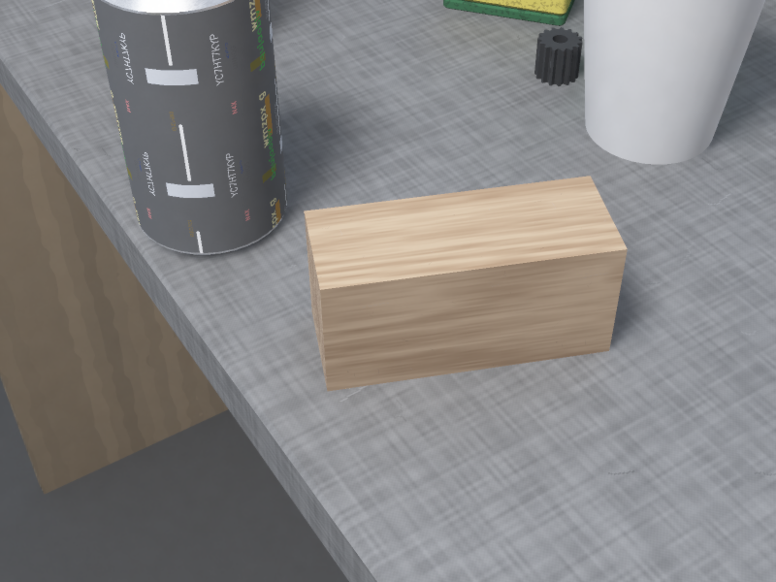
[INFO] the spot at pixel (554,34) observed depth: 22.6 inches
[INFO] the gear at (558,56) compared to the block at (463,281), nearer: The block
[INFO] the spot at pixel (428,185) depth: 20.5 inches
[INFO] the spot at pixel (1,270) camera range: 49.9 inches
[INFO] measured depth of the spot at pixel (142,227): 19.4 inches
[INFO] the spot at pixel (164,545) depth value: 57.4 inches
